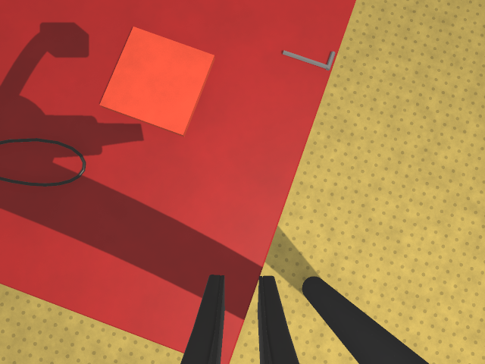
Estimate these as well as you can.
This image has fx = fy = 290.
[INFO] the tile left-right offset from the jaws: left by 0.10 m
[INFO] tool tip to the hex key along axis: 0.30 m
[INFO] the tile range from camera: 0.34 m
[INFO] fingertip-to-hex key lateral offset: right by 0.08 m
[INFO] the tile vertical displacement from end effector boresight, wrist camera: up by 0.05 m
